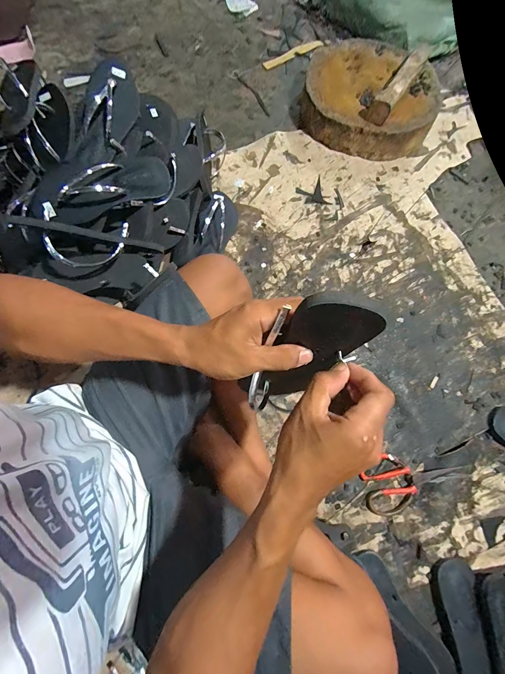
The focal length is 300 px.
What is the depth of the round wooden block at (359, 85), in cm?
82.0
